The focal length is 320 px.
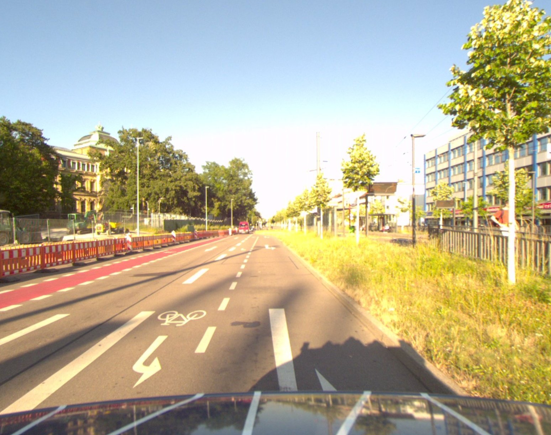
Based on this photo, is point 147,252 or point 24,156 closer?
point 147,252

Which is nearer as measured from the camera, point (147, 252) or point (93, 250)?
point (93, 250)

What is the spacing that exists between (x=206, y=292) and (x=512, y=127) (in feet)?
23.8

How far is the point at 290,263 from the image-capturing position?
44.6ft

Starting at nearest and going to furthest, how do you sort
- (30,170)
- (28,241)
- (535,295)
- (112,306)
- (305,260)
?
(535,295), (112,306), (305,260), (28,241), (30,170)

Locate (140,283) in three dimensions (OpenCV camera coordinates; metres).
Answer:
(-4.26, 2.05, 9.85)

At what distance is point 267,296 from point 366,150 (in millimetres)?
10917

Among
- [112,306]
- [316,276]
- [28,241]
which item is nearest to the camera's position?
[112,306]

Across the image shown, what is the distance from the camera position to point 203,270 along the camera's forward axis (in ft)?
40.2

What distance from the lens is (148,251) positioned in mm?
22853

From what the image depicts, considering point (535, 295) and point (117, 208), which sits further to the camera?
point (117, 208)

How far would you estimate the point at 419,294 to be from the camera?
6.71 metres

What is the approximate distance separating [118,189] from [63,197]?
44.1 ft

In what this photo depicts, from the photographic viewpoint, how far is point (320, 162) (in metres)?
29.8

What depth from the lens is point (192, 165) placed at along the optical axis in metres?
70.5

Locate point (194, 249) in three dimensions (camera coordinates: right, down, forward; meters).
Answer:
(-6.09, 2.40, 23.66)

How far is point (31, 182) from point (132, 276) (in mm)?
41329

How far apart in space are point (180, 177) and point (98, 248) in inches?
2144

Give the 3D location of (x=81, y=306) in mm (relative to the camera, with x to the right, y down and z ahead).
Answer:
(-4358, 1990, 6925)

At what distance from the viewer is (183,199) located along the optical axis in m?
72.9

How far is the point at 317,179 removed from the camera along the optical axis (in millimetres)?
25940

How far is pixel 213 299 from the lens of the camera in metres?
7.37

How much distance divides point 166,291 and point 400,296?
18.5 feet
